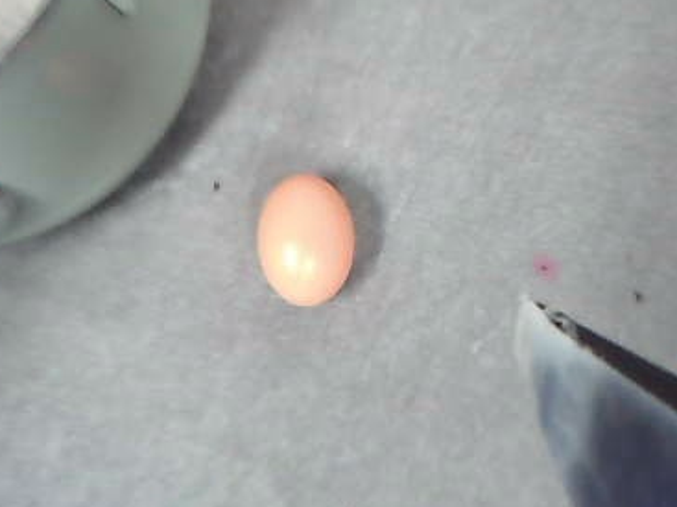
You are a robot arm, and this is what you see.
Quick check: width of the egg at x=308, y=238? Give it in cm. roughly 4.3 centimetres
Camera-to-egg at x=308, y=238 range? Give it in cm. roughly 35.2 centimetres
